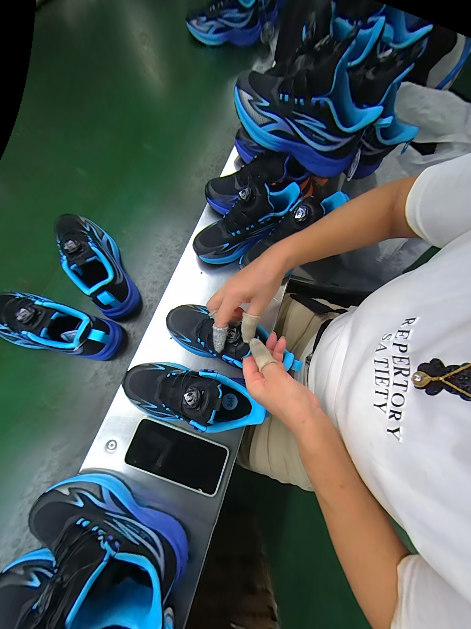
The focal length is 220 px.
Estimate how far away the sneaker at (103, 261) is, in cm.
43.0
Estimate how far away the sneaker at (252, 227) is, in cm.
42.6
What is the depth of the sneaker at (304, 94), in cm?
35.3
